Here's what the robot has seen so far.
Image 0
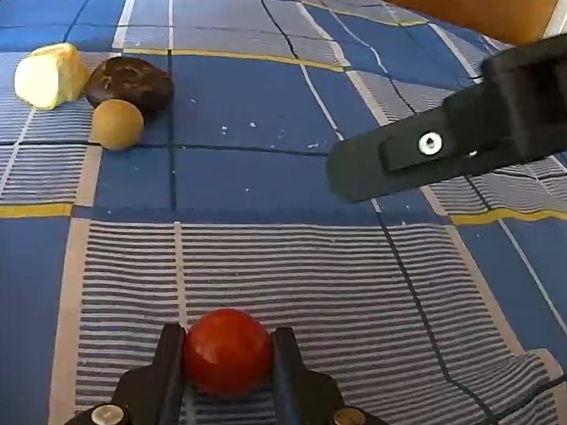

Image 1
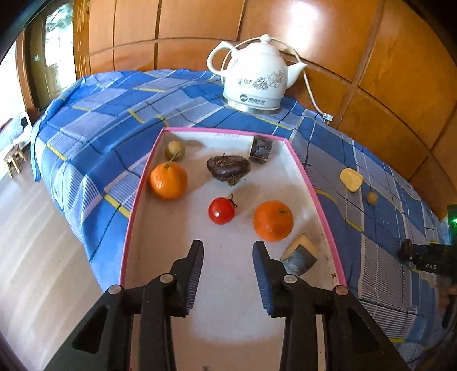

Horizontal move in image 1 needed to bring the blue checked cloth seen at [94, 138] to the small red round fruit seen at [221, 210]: right.
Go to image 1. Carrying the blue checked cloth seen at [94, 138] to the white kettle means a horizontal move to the right in the frame.
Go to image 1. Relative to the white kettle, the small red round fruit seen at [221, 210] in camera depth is closer.
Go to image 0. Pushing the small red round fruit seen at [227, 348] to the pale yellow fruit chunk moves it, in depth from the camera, farther
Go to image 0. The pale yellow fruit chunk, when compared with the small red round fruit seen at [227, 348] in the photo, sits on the left.
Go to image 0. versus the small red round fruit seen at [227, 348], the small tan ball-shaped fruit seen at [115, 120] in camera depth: farther
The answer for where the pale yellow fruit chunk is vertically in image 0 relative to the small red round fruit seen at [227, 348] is up.
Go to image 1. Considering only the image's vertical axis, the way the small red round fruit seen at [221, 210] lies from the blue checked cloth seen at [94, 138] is down.
